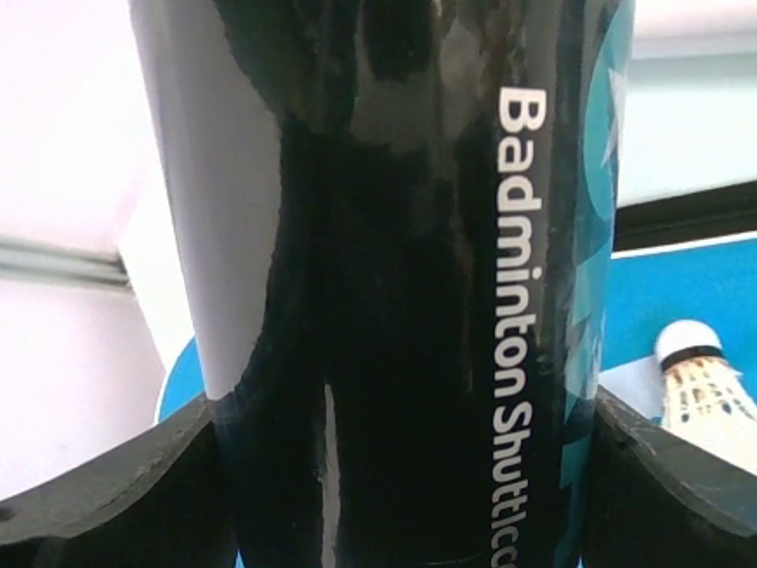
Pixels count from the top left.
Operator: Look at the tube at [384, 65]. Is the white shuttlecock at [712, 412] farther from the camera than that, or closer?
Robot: Farther.
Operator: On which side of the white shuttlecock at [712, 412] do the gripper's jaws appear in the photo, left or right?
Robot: Left.
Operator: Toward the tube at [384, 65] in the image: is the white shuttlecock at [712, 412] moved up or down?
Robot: Up.
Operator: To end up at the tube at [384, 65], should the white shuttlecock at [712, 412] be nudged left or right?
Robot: Left.
